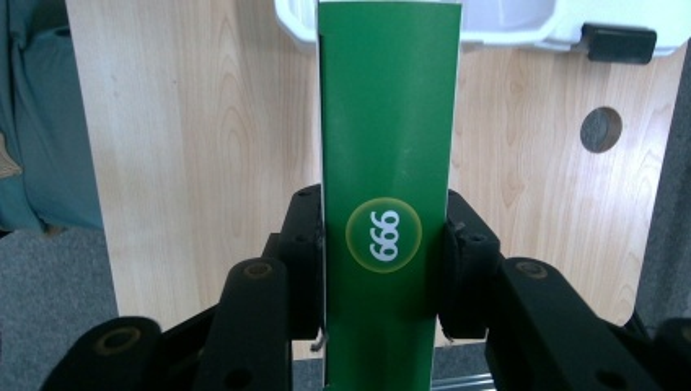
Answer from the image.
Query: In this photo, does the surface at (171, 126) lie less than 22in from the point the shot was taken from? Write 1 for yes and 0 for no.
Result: 1
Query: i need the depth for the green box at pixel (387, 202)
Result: Close to 3.2in.
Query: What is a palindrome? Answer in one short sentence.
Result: A palindrome is a word or phrase that reads the same forwards and backwards.
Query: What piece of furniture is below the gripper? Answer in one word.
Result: Table
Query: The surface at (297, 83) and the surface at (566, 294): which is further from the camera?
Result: I think the surface at (297, 83).
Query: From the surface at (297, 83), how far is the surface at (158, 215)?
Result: approx 7.2in
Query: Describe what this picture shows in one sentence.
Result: A black two-fingered gripper holds a long green box marked with 999 above a light wooden table, with part of a white container at the top.
